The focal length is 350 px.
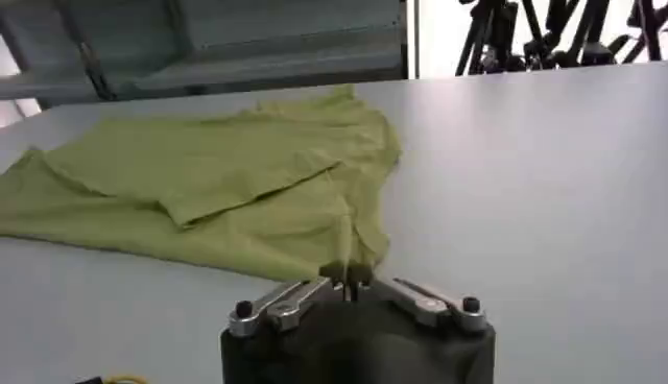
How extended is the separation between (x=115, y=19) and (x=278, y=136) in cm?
139.7

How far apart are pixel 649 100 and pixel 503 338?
36.0 cm

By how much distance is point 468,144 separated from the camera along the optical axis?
346mm

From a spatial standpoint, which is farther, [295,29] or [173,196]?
[295,29]

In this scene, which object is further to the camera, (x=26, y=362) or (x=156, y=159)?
(x=156, y=159)

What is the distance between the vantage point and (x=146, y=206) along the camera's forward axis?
342mm

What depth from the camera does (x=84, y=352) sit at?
0.683ft

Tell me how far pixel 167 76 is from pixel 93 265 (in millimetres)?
1062

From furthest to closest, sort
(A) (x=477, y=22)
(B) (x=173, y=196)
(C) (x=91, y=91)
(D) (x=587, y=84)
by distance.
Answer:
1. (C) (x=91, y=91)
2. (A) (x=477, y=22)
3. (D) (x=587, y=84)
4. (B) (x=173, y=196)

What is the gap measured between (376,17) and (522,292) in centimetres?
123.0

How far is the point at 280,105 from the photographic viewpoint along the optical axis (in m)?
0.523

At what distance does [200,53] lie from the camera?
4.463ft

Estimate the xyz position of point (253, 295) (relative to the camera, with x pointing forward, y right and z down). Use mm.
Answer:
(225, -56, 63)

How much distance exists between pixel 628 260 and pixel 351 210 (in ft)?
0.600

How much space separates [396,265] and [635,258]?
142 mm

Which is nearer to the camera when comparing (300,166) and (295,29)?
(300,166)

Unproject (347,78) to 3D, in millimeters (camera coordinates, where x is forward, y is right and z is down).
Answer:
(1294, 33, -449)

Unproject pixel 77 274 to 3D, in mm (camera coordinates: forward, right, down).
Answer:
(270, -205, 60)

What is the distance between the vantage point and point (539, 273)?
206 millimetres

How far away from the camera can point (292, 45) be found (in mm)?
1212

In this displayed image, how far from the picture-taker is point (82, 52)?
103.9 centimetres

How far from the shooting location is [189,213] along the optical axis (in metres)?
0.313

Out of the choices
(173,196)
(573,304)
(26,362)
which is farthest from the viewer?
(173,196)
